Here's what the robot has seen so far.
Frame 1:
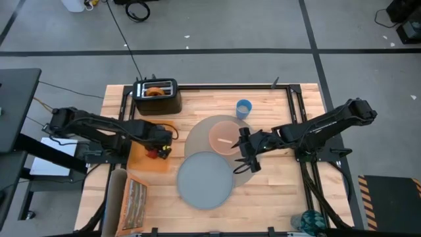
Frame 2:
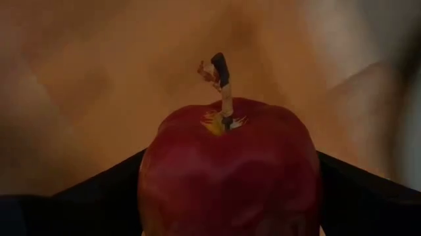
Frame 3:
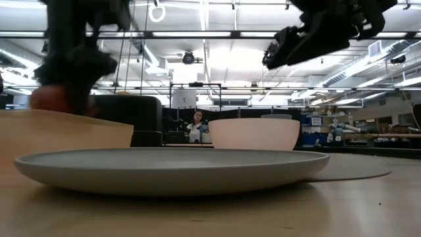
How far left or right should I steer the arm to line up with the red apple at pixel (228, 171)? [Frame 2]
Left by 5 mm.
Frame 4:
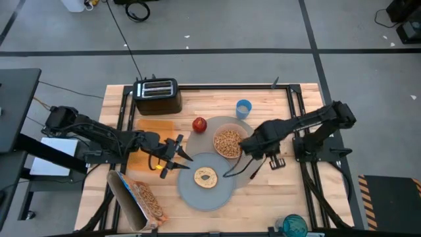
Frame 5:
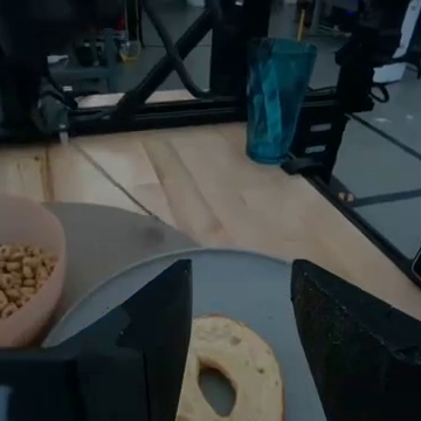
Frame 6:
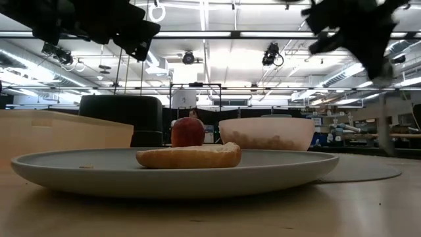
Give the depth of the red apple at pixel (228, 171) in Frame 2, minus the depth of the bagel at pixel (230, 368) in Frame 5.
-200 mm.
